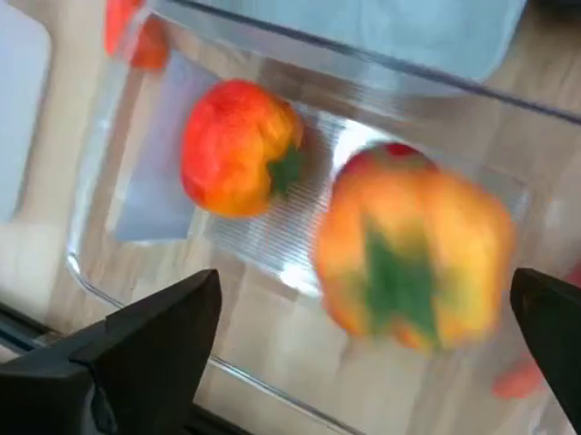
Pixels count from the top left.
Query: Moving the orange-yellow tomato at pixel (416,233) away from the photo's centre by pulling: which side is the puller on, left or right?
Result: right
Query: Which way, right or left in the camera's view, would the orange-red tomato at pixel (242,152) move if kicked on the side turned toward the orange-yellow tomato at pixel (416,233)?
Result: left
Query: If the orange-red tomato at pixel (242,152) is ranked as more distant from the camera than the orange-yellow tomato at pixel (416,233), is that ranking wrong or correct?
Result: correct
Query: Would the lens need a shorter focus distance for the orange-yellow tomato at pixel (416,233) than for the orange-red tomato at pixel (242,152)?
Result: yes
